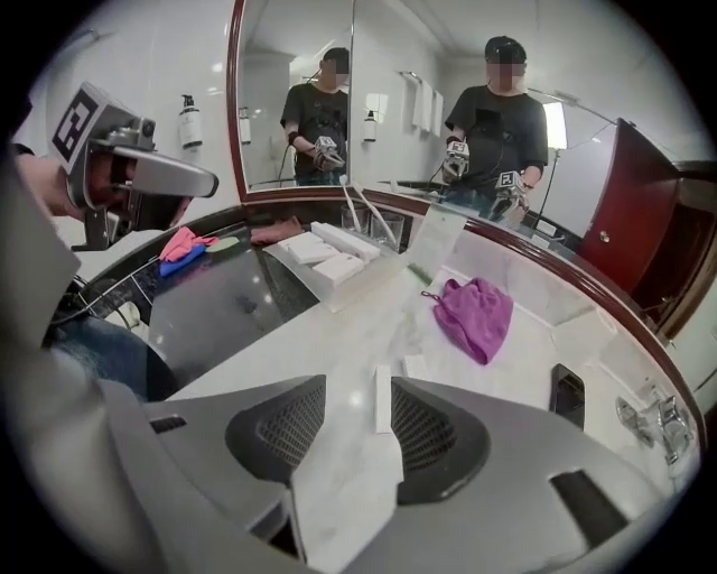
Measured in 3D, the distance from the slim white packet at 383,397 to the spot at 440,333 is 14.1 cm.
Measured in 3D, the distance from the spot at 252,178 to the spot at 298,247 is 151.7 cm.
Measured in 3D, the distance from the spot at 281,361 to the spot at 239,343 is 7.8 cm.
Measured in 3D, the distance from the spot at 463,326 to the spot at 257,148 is 184.5 cm.
